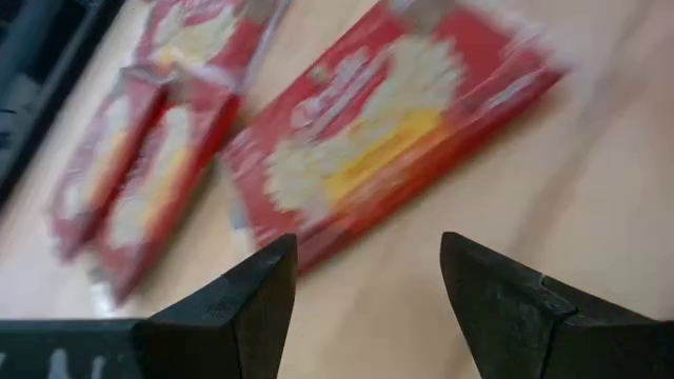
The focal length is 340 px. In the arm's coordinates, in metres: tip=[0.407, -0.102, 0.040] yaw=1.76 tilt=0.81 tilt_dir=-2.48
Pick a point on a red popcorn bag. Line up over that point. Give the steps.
Red popcorn bag: pixel (419, 85)
Going straight down, the gripper lands at: (411, 270)
Offset right in the image ≈ 0.014 m
Offset up in the image ≈ 0.085 m
Image right, in the arm's axes = (cos(yaw), sin(yaw)) = (cos(1.76), sin(1.76)) = (-0.188, 0.982)
Image up, in the arm's axes = (-sin(yaw), cos(yaw)) = (-0.982, -0.188)
Move = offset right × image right + offset up × image up = 0.014 × (-0.188, 0.982) + 0.085 × (-0.982, -0.188) = (-0.086, -0.002) m
Goal = tip + move = (0.407, -0.102) + (-0.086, -0.002) = (0.321, -0.104) m
Length of the move = √((-0.086)² + (-0.002)²) = 0.086 m
Lined up before the move (within 0.02 m)? 0.086 ≥ 0.02, so no
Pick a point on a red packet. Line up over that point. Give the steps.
Red packet: pixel (183, 141)
Going straight down, the gripper lands at: (411, 270)
Offset right in the image ≈ -0.146 m
Offset up in the image ≈ 0.093 m
Image right, in the arm's axes = (cos(yaw), sin(yaw)) = (cos(1.76), sin(1.76)) = (-0.188, 0.982)
Image up, in the arm's axes = (-sin(yaw), cos(yaw)) = (-0.982, -0.188)
Move = offset right × image right + offset up × image up = -0.146 × (-0.188, 0.982) + 0.093 × (-0.982, -0.188) = (-0.064, -0.161) m
Goal = tip + move = (0.407, -0.102) + (-0.064, -0.161) = (0.343, -0.263) m
Length of the move = √((-0.064)² + (-0.161)²) = 0.173 m
Lined up before the move (within 0.02 m)? 0.173 ≥ 0.02, so no
